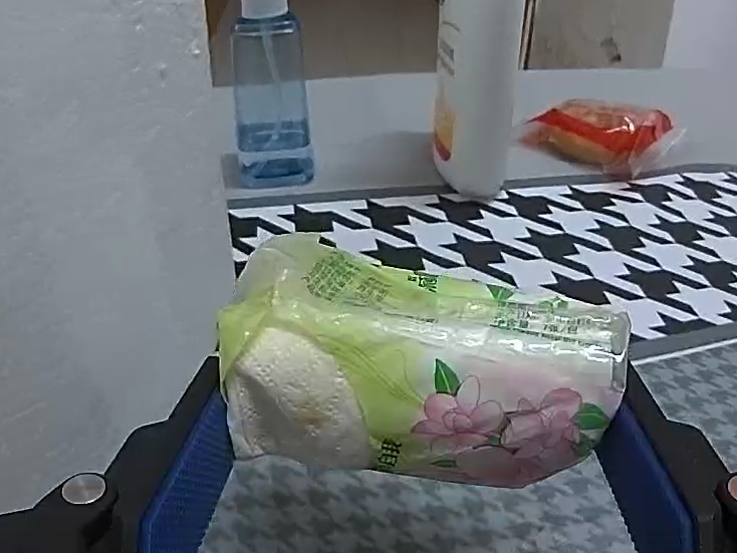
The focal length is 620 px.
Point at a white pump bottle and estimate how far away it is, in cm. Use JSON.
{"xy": [480, 27], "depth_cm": 26.7}
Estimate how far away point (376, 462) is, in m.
0.105
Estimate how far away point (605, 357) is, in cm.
10.2
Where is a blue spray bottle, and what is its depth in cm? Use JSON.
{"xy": [270, 97], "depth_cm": 29.8}
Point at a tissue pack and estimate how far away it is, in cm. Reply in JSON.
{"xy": [426, 366], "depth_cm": 10.2}
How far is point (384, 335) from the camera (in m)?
0.104
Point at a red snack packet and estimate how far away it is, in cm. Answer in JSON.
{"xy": [599, 127], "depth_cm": 34.2}
